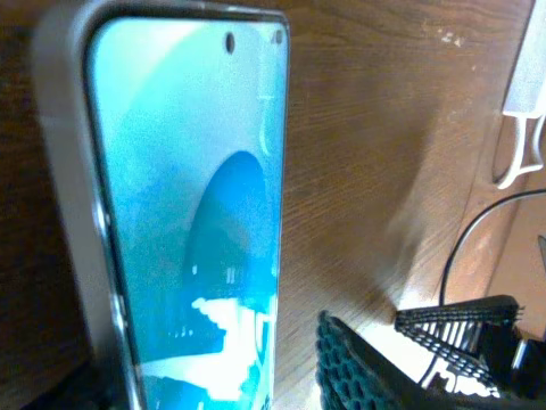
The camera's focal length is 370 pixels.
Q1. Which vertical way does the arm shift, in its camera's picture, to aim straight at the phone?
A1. Up.

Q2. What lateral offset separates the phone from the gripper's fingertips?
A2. 1.3cm left, roughly.

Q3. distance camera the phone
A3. Maybe 6.5cm.

